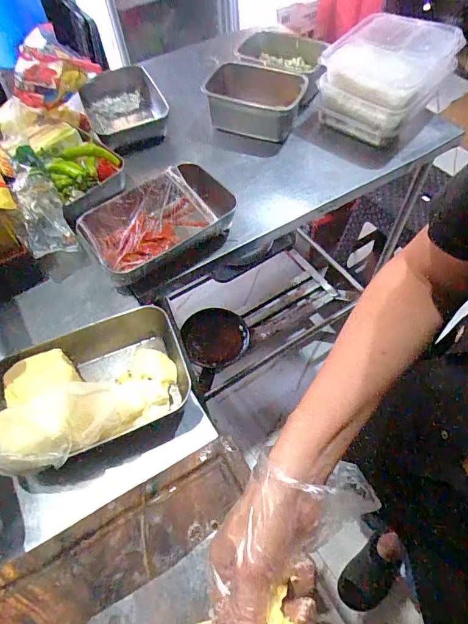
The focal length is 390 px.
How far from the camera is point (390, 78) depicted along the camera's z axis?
683 mm

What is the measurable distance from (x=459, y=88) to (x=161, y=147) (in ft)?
7.031

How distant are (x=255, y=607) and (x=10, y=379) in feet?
1.207

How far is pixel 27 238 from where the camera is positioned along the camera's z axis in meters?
0.559

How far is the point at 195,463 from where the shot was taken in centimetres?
40.4

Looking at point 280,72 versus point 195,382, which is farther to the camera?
point 195,382

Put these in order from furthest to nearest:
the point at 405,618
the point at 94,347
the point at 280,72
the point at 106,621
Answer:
1. the point at 405,618
2. the point at 280,72
3. the point at 94,347
4. the point at 106,621

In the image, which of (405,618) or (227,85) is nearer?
(227,85)

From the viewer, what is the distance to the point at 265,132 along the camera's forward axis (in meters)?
0.748

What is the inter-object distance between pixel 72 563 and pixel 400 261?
1.351 ft

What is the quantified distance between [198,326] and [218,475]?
80.7 centimetres

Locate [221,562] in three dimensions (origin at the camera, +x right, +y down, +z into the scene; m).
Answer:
(-0.009, 0.179, 0.275)

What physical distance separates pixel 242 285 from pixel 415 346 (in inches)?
44.60

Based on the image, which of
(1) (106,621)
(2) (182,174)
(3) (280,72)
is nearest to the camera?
(1) (106,621)

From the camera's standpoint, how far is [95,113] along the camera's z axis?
856mm

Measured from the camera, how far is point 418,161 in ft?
2.399

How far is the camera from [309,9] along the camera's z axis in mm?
2053

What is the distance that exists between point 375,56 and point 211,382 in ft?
2.855

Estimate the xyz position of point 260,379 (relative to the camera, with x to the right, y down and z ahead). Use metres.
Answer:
(0.094, 0.240, 1.364)

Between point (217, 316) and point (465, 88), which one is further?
point (465, 88)

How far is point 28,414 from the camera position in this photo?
39.4cm

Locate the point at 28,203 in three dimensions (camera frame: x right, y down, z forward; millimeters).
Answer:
(-305, -162, 573)

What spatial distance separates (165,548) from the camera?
1.187 feet
